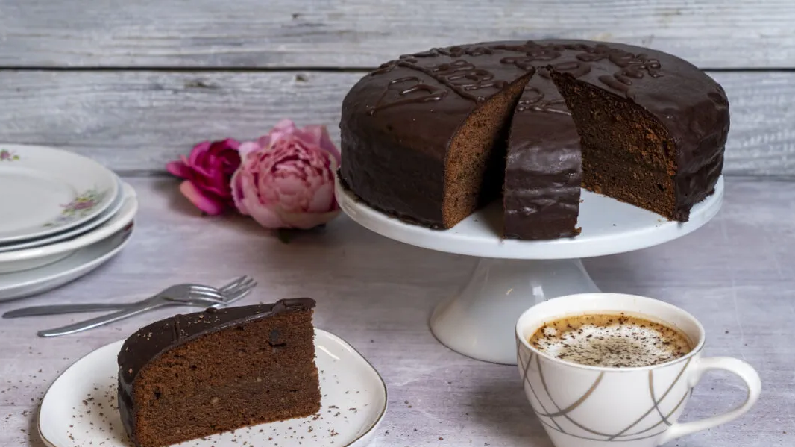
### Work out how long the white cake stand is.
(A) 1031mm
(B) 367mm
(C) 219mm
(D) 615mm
C

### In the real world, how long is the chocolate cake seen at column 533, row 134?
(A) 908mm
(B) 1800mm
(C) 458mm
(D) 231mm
D

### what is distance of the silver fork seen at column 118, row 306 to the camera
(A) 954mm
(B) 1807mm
A

